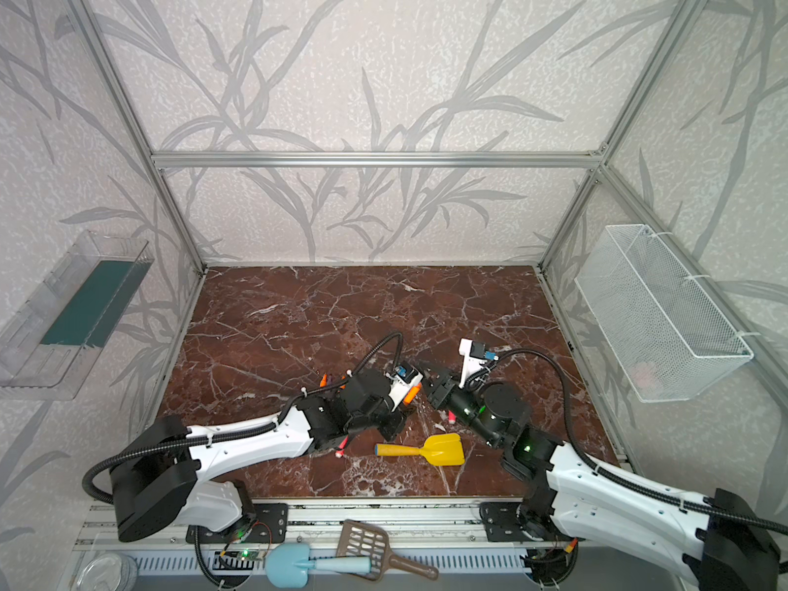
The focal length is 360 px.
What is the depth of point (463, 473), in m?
0.82
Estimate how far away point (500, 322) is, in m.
1.09
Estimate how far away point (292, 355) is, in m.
1.01
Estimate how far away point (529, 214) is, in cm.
113.9
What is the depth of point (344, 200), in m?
1.09
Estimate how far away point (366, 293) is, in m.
1.17
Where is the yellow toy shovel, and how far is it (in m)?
(440, 449), 0.840 m
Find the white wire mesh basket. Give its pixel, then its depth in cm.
(662, 346), 78.4 cm
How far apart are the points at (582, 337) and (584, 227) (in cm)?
33.1
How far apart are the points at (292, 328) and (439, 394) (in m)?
0.55
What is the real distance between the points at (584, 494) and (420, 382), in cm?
30.1
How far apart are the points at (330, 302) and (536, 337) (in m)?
0.62
